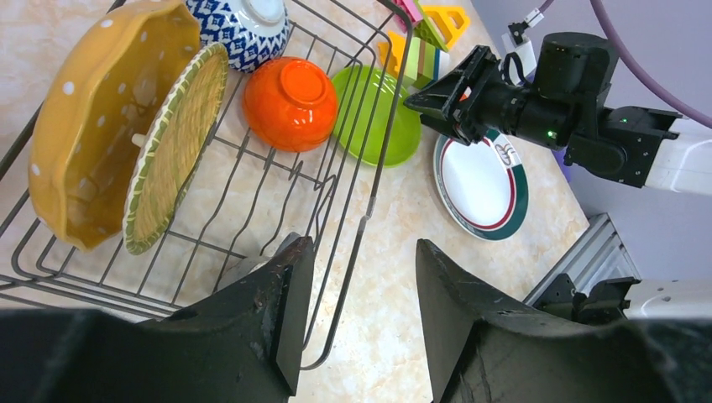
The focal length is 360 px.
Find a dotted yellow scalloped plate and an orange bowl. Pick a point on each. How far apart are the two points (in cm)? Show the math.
Dotted yellow scalloped plate: at (134, 50), depth ≈ 21.3 cm
Orange bowl: at (290, 108), depth ≈ 37.4 cm
Difference across the image ≈ 6.1 cm
Depth difference = 37.4 − 21.3 = 16.1 cm
Distance = √(difference across the image² + depth difference²) = √(6.1² + 16.1²) = 17.2 cm
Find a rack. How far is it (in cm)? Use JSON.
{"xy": [55, 276], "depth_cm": 30.4}
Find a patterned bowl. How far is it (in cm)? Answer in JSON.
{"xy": [245, 24], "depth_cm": 36.8}
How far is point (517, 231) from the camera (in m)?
0.605
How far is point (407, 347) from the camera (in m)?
0.454
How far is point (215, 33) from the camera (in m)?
0.367
